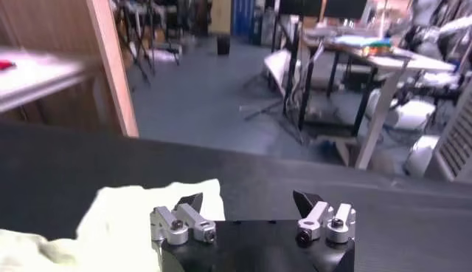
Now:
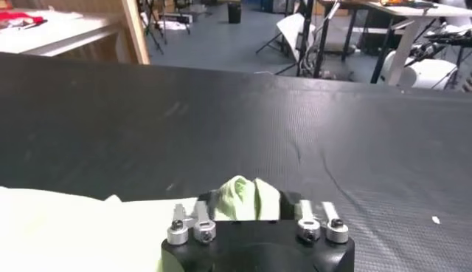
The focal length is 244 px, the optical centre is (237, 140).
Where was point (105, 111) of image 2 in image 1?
[39, 217]
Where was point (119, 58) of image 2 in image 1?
[96, 102]
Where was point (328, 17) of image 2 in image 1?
[313, 59]
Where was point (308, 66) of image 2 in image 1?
[294, 104]
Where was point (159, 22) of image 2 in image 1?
[148, 52]
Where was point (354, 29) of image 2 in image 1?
[338, 67]
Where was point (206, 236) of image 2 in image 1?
moved
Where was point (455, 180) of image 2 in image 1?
out of view
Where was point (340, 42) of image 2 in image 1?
[325, 78]
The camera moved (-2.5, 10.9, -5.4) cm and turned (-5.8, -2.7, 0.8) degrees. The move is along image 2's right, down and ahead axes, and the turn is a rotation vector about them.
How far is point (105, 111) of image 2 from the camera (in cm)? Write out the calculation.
In image 1: (39, 217)
Lens distortion: small
Without the rotation = (39, 217) rotated by (5.8, 2.7, -0.8) degrees = (63, 191)
Disparity in y = 191 - 111 = 80 px
Pixels from centre = 191 - 140 = 51 px
Depth = (focal length * move down - pixels from centre * move ahead) / disparity = (244 * 10.9 - 51 * (-5.4)) / 80 = (2659.6 - (-275.4)) / 80 = 2935 / 80 = 36.7 cm
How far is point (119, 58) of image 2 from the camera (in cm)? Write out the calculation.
In image 1: (96, 102)
Lens distortion: small
Without the rotation = (96, 102) rotated by (5.8, 2.7, -0.8) degrees = (108, 79)
Disparity in y = 79 - 58 = 21 px
Pixels from centre = 79 - 140 = -61 px
Depth = (focal length * move down - pixels from centre * move ahead) / disparity = (244 * 10.9 - (-61) * (-5.4)) / 21 = (2659.6 - 329.4) / 21 = 2330.2 / 21 = 111.0 cm
